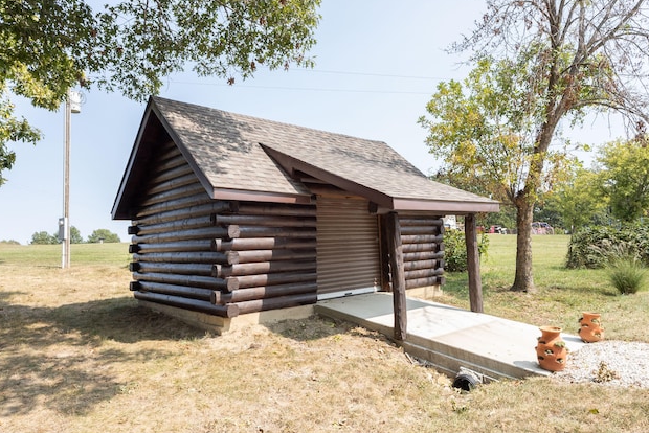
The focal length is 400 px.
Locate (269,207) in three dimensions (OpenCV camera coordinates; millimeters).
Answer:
(-1103, -179, 7970)

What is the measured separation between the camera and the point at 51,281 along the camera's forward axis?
14.1 metres

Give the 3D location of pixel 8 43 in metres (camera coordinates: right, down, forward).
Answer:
(-7.39, -4.05, 9.27)

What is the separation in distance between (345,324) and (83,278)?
467 inches

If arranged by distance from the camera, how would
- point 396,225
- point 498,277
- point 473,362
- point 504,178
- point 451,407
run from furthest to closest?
point 498,277
point 504,178
point 396,225
point 473,362
point 451,407

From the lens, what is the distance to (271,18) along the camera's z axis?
8738 millimetres

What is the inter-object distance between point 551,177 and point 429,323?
24.2 feet

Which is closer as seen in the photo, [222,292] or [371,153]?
[222,292]

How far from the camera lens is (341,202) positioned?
33.1 feet

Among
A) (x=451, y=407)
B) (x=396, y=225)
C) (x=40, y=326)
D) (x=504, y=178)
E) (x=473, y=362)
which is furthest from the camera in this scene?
(x=504, y=178)

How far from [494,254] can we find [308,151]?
2073cm

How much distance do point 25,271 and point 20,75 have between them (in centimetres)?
810

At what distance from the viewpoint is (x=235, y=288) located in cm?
727

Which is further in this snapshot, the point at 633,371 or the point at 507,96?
the point at 507,96

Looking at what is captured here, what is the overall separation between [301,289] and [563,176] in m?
8.87

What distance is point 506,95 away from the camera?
498 inches

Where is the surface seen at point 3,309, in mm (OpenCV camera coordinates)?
(-8121, 2344, 10029)

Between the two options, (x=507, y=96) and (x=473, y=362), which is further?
(x=507, y=96)

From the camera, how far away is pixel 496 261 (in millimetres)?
21163

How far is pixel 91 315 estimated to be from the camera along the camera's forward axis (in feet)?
31.5

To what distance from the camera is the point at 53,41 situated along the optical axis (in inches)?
337

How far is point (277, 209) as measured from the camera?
26.5ft

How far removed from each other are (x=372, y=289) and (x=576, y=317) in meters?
4.86
